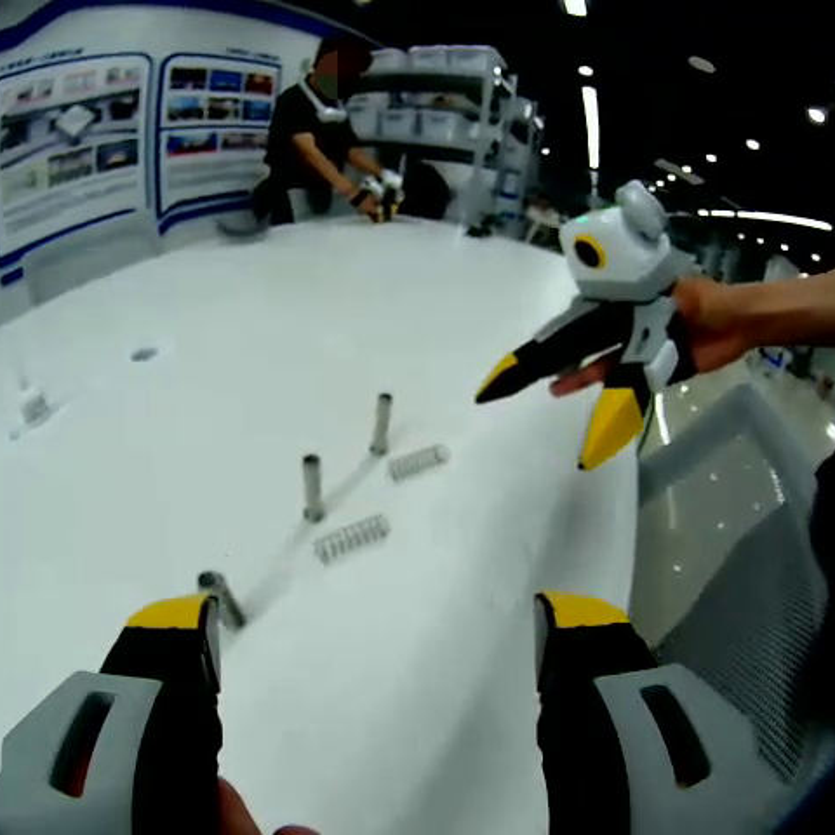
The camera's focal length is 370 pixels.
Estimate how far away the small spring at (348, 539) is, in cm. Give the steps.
Physical size: about 5.5 cm
Endpoints: (315, 554), (387, 522)
Size in pixels = sqrt((387 - 315)^2 + (554 - 522)^2) = 79 px
Distance = focal length * physical size / size in pixels = 370 * 5.5 / 79 = 25.8 cm
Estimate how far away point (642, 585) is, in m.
0.24
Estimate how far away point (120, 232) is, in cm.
73.7
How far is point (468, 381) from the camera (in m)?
0.42
